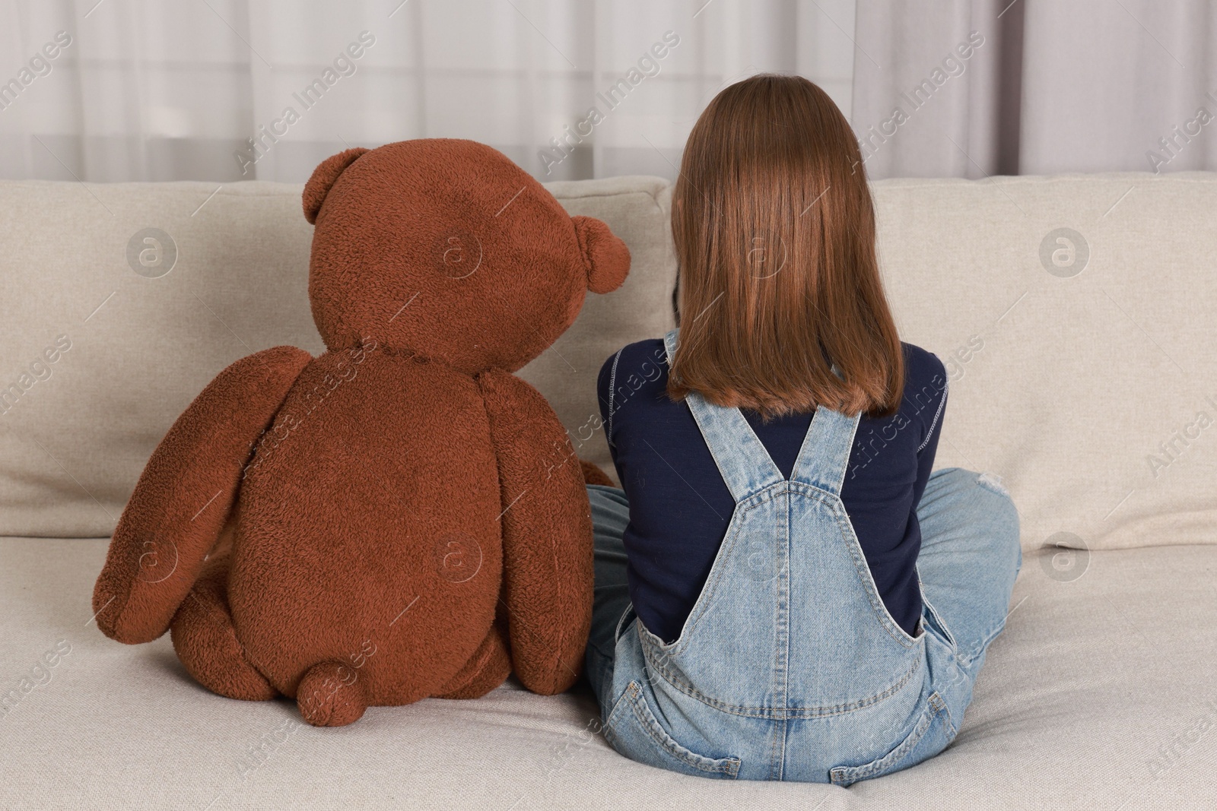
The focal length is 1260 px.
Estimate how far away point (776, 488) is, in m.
1.110
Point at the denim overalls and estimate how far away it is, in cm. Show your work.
Position in the image: (786, 636)
Endpoints: (673, 330), (797, 778)
Size in pixels = sqrt((797 - 673)**2 + (778 - 330)**2) = 465 px
Physical size ~ 41.4 cm
Depth = focal length * physical size / size in pixels = 1260 * 41.4 / 465 = 112.2 cm
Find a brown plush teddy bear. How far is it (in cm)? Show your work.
Position in the image: (385, 460)
Endpoints: (268, 698), (516, 168)
Size in pixels = sqrt((516 - 268)**2 + (698 - 168)**2) = 585 px
Physical size ~ 53.0 cm
Depth = focal length * physical size / size in pixels = 1260 * 53.0 / 585 = 114.2 cm
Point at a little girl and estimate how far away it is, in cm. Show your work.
Position in the image: (786, 483)
Endpoints: (767, 74), (801, 780)
Size in pixels = sqrt((801 - 767)**2 + (780 - 74)**2) = 707 px
Physical size ~ 64.7 cm
Depth = focal length * physical size / size in pixels = 1260 * 64.7 / 707 = 115.3 cm
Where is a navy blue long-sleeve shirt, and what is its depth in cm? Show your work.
Position in the image: (707, 504)
Endpoints: (622, 484), (929, 476)
Size in pixels = sqrt((929 - 622)**2 + (484 - 476)**2) = 307 px
Physical size ~ 28.1 cm
Depth = focal length * physical size / size in pixels = 1260 * 28.1 / 307 = 115.3 cm
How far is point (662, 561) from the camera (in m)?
1.148
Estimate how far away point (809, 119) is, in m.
1.171
